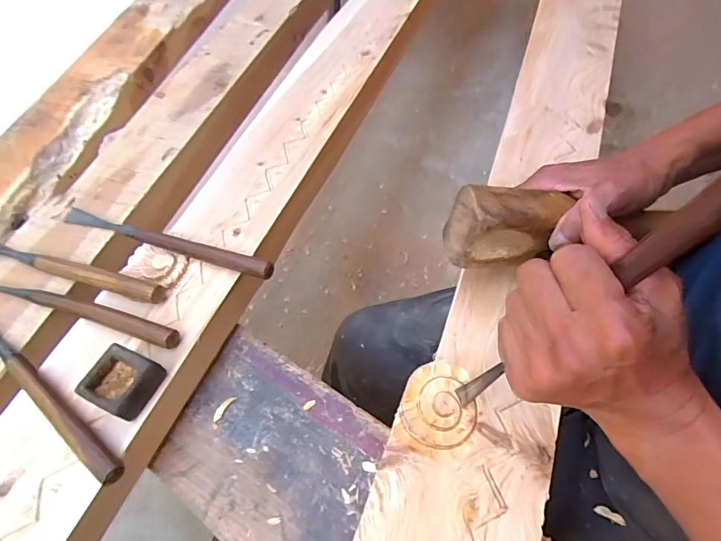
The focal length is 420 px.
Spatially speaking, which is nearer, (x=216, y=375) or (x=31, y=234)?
(x=216, y=375)

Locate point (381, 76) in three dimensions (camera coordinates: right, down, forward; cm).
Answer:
(3.1, -28.6, 61.6)

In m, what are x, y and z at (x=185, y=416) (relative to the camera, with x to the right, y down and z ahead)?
(-0.165, 0.137, 0.393)

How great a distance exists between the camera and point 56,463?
328 mm

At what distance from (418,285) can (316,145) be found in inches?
25.01

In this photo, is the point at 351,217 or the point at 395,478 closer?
the point at 395,478

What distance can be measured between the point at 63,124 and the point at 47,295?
0.297 m

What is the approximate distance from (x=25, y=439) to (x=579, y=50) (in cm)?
78.7

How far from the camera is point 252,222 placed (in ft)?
1.464

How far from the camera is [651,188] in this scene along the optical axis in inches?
12.86

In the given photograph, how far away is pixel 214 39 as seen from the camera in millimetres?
645

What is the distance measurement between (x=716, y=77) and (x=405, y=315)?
179.7cm

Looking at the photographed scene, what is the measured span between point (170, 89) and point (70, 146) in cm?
15.3

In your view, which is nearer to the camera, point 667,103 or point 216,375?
point 216,375

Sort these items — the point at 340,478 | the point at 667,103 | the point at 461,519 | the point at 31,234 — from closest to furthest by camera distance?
the point at 461,519, the point at 340,478, the point at 31,234, the point at 667,103

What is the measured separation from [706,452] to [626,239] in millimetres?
126

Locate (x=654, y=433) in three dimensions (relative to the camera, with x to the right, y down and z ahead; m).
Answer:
(0.171, 0.095, 0.244)

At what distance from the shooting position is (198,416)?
0.393 m

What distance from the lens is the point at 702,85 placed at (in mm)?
1509

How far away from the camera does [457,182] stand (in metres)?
1.271

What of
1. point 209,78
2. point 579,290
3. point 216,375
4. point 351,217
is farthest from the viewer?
point 351,217

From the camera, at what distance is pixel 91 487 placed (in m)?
0.314

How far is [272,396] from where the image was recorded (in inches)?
15.70
